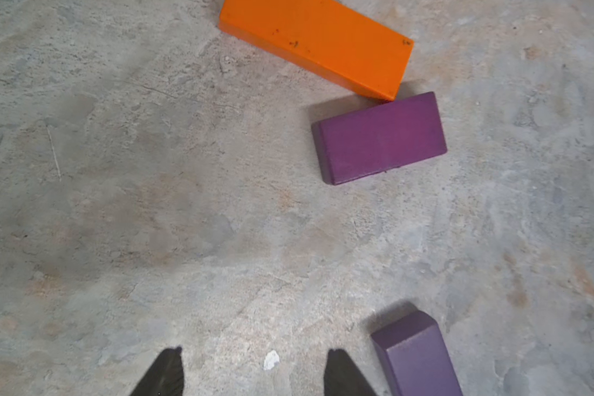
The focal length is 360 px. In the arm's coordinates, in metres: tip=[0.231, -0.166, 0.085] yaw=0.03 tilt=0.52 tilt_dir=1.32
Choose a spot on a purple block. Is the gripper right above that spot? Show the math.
Purple block: at (408, 344)
Spot straight below the gripper: (231, 277)
Gap right in the picture ~ 0.081 m
Gap up in the picture ~ -0.029 m
Picture right, in the arm's axes = (cos(yaw), sin(yaw)) = (cos(0.03), sin(0.03)) = (1.000, 0.030)
Picture up, in the arm's axes = (-sin(yaw), cos(yaw)) = (-0.030, 1.000)
Move = gap right * picture right + gap up * picture up = 0.081 * (1.000, 0.030) + (-0.029) * (-0.030, 1.000) = (0.082, -0.027) m
Goal = tip + move = (0.231, -0.166) + (0.082, -0.027) = (0.313, -0.193) m
Distance to move = sqrt(0.082**2 + (-0.027)**2) = 0.086 m
Lined up (within 0.02 m)? 0.086 >= 0.02, so no
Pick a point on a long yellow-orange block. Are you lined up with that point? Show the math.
Long yellow-orange block: at (275, 13)
Spot straight below the gripper: (231, 277)
Gap right in the picture ~ 0.018 m
Gap up in the picture ~ 0.111 m
Picture right, in the arm's axes = (cos(yaw), sin(yaw)) = (cos(0.03), sin(0.03)) = (1.000, 0.030)
Picture up, in the arm's axes = (-sin(yaw), cos(yaw)) = (-0.030, 1.000)
Move = gap right * picture right + gap up * picture up = 0.018 * (1.000, 0.030) + 0.111 * (-0.030, 1.000) = (0.015, 0.112) m
Goal = tip + move = (0.231, -0.166) + (0.015, 0.112) = (0.246, -0.054) m
Distance to move = sqrt(0.015**2 + 0.112**2) = 0.113 m
Lined up (within 0.02 m)? 0.113 >= 0.02, so no
